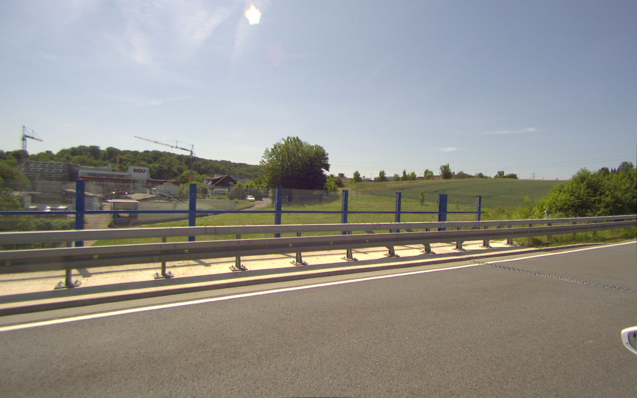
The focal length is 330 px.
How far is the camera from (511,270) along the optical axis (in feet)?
23.0

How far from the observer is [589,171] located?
42367 mm

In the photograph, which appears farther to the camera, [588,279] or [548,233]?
[548,233]

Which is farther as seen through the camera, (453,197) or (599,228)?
(453,197)

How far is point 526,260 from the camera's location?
8185 mm

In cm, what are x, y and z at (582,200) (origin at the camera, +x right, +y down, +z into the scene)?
(3283, -15, 4101)

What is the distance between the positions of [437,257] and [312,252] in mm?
3168

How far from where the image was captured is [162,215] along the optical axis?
70473 millimetres

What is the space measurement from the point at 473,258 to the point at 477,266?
0.92 metres

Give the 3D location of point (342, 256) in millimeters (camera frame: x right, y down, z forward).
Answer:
(501, 1233, 7597)

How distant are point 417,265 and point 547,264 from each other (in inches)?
125

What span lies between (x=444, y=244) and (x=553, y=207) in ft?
137

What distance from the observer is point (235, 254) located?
6329 mm

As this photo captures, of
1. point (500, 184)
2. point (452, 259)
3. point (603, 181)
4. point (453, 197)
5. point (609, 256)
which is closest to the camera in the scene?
point (452, 259)

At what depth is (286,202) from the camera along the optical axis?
79371mm

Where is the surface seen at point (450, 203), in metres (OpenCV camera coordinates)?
(24.90, 0.32, 62.67)

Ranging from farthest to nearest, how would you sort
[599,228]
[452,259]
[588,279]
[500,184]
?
1. [500,184]
2. [599,228]
3. [452,259]
4. [588,279]

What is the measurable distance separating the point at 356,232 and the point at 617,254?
7995 millimetres

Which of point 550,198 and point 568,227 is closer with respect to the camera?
point 568,227

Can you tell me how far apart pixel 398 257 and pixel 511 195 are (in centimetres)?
6770

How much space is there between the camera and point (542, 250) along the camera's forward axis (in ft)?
32.4

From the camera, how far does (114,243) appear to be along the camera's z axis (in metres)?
5.11

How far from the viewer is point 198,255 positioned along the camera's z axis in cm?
567
